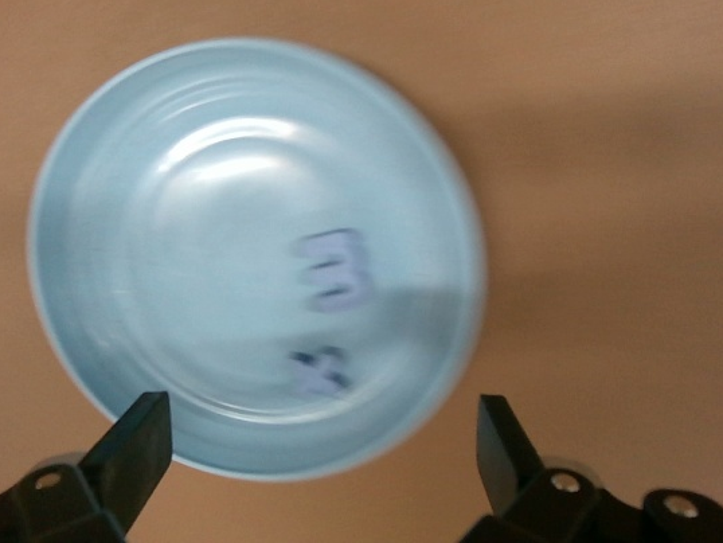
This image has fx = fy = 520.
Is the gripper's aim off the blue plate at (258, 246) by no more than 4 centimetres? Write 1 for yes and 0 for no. 0
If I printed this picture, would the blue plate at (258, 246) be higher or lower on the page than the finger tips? Higher.
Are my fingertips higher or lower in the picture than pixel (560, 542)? Higher.
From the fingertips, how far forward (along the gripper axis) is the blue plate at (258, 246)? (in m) 0.083 metres.
